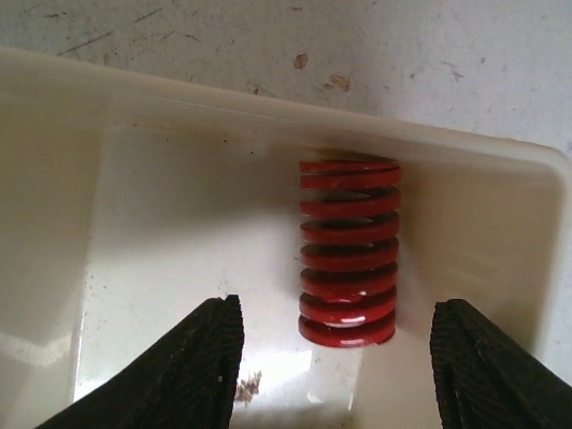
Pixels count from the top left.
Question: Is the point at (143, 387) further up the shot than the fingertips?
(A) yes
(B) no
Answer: (B) no

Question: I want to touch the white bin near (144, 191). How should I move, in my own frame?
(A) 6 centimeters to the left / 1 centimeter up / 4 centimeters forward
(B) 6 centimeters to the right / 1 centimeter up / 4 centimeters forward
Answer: (A) 6 centimeters to the left / 1 centimeter up / 4 centimeters forward

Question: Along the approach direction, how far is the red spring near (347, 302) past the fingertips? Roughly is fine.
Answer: 2 centimeters

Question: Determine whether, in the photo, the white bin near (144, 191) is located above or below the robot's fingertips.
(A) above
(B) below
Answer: (A) above

